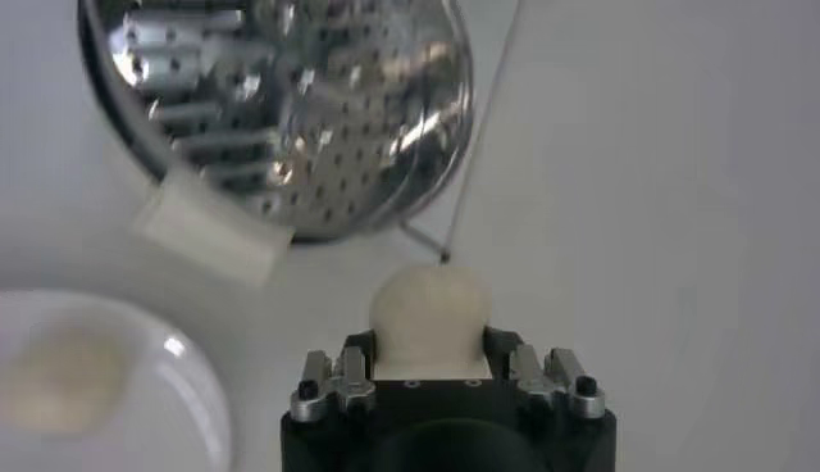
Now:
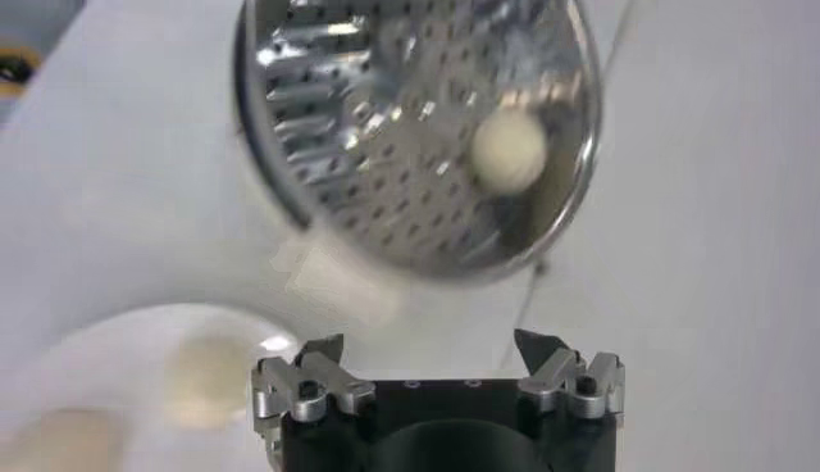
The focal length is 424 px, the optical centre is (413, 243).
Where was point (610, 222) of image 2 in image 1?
[505, 207]
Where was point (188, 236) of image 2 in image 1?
[47, 218]
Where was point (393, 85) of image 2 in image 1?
[270, 53]
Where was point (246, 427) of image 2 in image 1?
[119, 431]
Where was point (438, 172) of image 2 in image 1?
[321, 142]
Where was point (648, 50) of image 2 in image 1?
[533, 55]
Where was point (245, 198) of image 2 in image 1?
[118, 178]
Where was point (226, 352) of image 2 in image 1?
[93, 345]
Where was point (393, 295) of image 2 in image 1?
[264, 249]
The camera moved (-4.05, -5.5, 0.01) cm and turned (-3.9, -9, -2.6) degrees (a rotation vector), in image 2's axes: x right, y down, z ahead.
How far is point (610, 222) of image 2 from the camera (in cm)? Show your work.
Same point in image 1: (505, 207)
Lens distortion: small
Without the rotation = (505, 207) rotated by (3.9, 9, 2.6) degrees = (581, 181)
Disparity in y = 181 - 222 = -41 px
Pixels from centre = 181 - 243 = -62 px
Depth = (focal length · move down - pixels from centre · move ahead) / disparity = (424 · (-5.5) - (-62) · 0.01) / (-41) = (-2332 - (-0.62)) / (-41) = -2331.38 / (-41) = 56.9 cm
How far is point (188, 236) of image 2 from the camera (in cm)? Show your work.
Same point in image 1: (47, 218)
Lens distortion: small
Without the rotation = (47, 218) rotated by (3.9, 9, 2.6) degrees = (150, 180)
Disparity in y = 180 - 236 = -56 px
Pixels from centre = 180 - 243 = -63 px
Depth = (focal length · move down - pixels from centre · move ahead) / disparity = (424 · (-5.5) - (-63) · 0.01) / (-56) = (-2332 - (-0.63)) / (-56) = -2331.37 / (-56) = 41.6 cm
